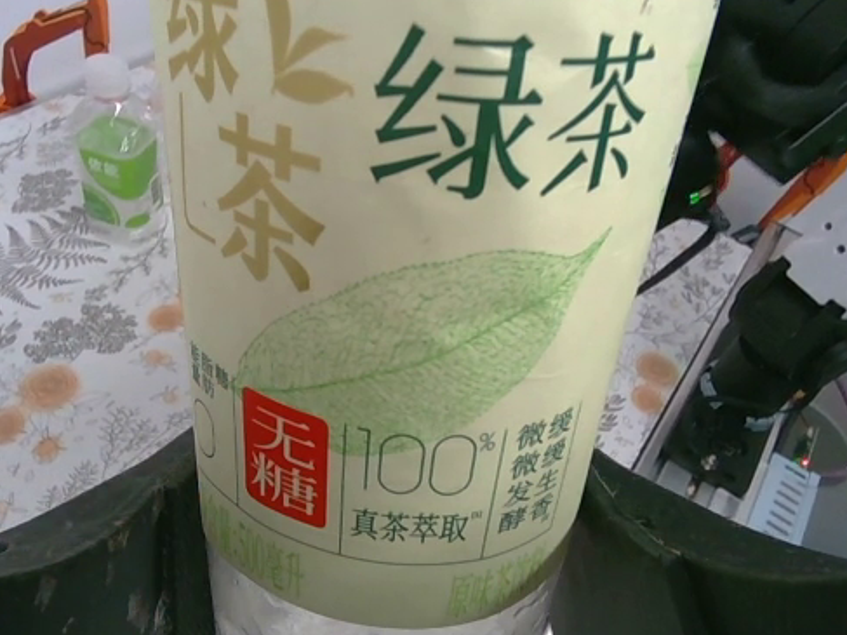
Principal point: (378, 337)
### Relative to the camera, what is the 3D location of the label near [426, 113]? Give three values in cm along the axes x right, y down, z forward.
(0.4, -1.9, 5.8)

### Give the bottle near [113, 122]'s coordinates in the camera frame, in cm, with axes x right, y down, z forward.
(-21.0, -17.0, 53.5)

